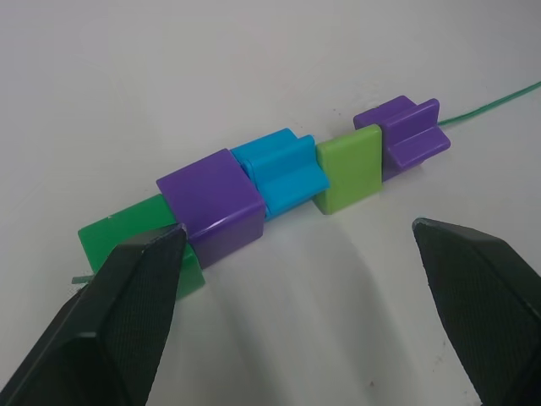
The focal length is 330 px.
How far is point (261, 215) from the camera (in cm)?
13.0
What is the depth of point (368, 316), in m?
0.136
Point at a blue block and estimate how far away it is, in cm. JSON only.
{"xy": [279, 161], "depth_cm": 13.8}
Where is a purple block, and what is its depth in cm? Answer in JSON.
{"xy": [211, 196], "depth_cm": 12.6}
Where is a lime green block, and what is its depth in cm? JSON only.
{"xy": [348, 158], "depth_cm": 14.8}
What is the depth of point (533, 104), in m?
0.205
